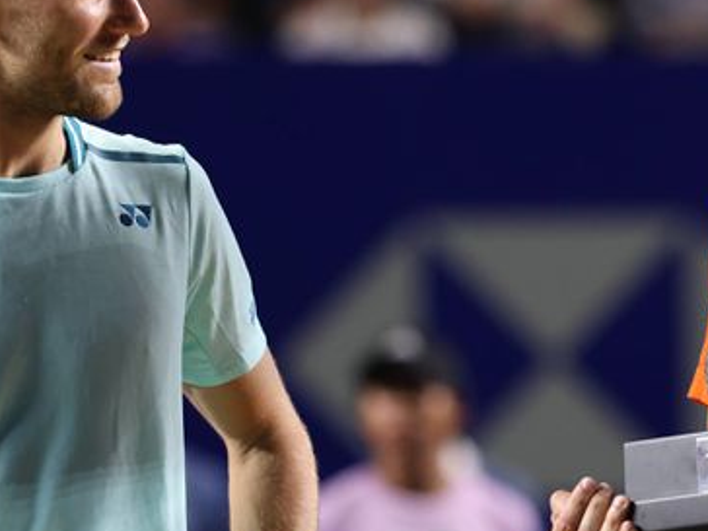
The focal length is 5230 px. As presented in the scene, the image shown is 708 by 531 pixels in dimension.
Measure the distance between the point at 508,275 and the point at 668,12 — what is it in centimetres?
397

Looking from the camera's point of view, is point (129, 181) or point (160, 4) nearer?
point (129, 181)

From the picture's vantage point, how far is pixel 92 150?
254 inches

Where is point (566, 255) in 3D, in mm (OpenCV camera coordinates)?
(628, -29, 15417)

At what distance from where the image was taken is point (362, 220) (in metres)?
15.3

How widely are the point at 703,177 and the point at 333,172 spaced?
1.09m

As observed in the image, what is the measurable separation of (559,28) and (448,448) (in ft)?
11.6

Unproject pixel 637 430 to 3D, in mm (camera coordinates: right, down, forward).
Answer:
(830, 485, 15326)

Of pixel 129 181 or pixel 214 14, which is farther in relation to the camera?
pixel 214 14

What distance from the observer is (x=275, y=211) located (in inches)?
601

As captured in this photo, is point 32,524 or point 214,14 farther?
point 214,14

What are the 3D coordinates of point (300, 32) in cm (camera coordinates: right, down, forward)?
(-18, -79, 1772)

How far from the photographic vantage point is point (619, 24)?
19.1 metres

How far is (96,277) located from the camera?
6.24m

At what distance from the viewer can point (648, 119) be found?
15360 mm

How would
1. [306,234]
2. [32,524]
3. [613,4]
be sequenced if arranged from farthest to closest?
1. [613,4]
2. [306,234]
3. [32,524]

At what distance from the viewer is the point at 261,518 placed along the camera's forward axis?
264 inches

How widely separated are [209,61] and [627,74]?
1.24m

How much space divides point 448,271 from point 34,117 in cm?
906

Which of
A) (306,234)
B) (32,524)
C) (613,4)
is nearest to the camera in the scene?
(32,524)

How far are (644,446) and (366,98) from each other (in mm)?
9105

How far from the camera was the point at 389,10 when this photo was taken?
1786cm

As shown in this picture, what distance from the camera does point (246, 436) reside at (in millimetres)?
6803
